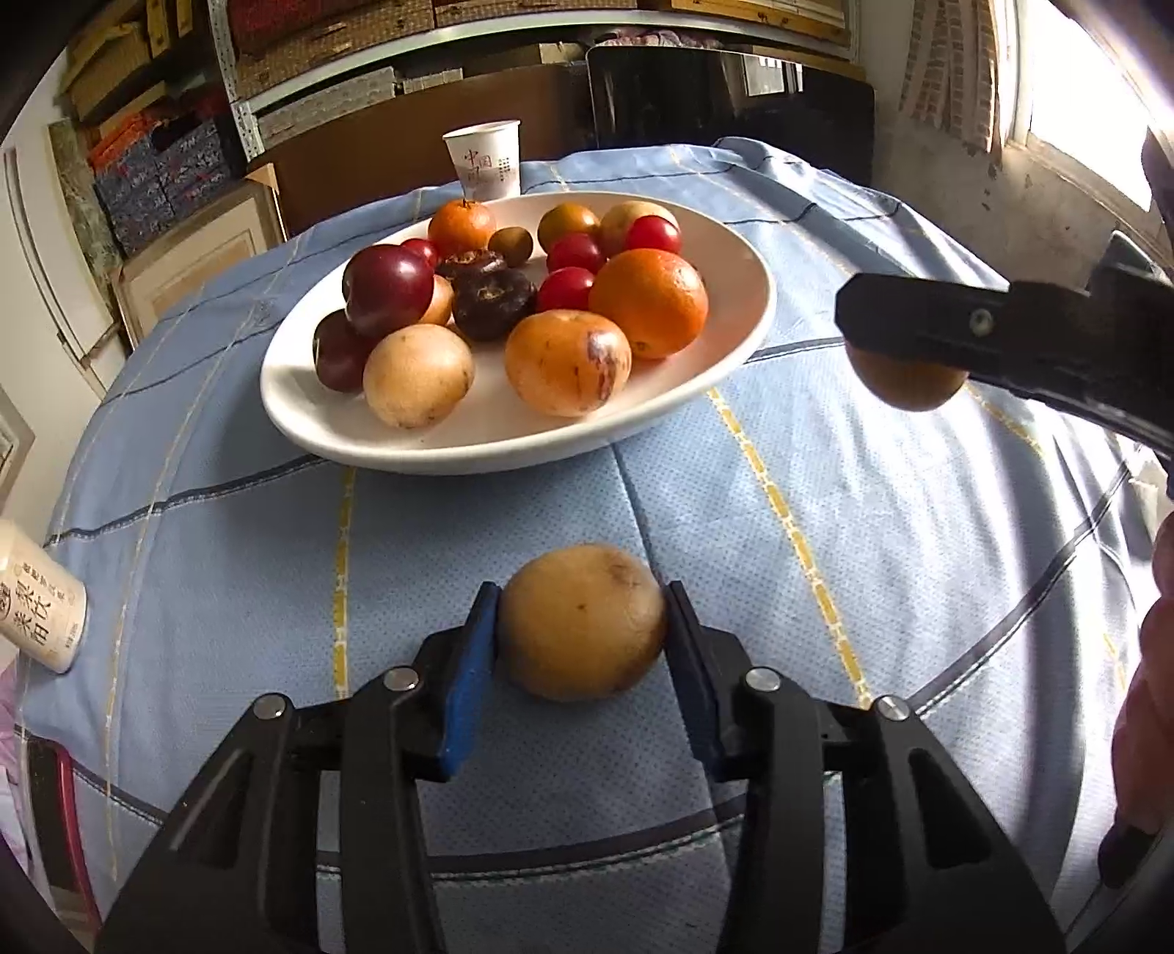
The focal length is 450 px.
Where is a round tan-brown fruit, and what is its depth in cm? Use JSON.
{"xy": [580, 614], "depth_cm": 10.2}
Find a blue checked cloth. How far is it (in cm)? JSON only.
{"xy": [960, 558], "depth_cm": 12.6}
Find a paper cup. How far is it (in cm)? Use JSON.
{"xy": [483, 150], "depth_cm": 31.7}
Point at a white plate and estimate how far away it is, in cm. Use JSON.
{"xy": [735, 289], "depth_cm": 19.4}
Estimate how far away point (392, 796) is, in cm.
5.0
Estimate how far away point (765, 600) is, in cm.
12.9
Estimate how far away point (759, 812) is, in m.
0.05
